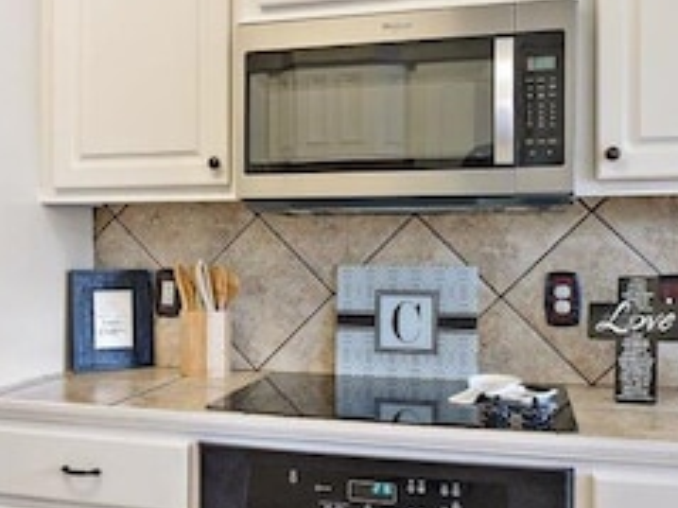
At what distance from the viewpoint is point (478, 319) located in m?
2.23

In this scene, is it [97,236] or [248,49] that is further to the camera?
[97,236]

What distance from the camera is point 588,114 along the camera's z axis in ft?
6.31

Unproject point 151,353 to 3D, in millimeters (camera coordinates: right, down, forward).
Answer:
(-526, 276, 2406)

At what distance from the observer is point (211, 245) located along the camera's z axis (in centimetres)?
240

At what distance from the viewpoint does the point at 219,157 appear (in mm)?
2071

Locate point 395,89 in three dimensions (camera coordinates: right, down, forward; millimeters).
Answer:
(114, -350, 1902)

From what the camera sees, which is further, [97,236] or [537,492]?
[97,236]

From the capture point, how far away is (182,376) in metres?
2.22

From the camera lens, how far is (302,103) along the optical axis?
195cm

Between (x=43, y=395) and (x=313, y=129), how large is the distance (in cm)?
84

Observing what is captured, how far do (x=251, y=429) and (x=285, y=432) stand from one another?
0.07m

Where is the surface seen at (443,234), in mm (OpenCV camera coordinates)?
(257, -49, 2266)

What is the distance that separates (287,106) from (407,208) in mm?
350

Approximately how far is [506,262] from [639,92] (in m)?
0.54

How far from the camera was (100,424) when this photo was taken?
1796mm

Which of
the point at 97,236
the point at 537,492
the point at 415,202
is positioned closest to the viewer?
the point at 537,492

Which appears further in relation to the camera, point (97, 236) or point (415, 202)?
point (97, 236)

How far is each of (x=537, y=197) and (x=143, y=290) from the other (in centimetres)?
110

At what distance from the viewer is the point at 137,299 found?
238 cm

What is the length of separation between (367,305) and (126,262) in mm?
703

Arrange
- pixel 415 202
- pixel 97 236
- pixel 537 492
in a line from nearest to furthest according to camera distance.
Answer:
pixel 537 492 < pixel 415 202 < pixel 97 236

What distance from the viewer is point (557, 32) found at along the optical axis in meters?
1.83
